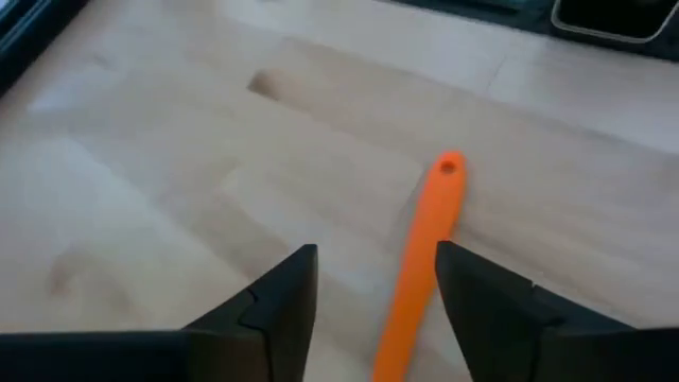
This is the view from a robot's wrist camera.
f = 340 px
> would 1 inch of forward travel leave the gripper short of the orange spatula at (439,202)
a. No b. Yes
b
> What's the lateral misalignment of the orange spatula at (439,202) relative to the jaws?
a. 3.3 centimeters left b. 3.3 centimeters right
b
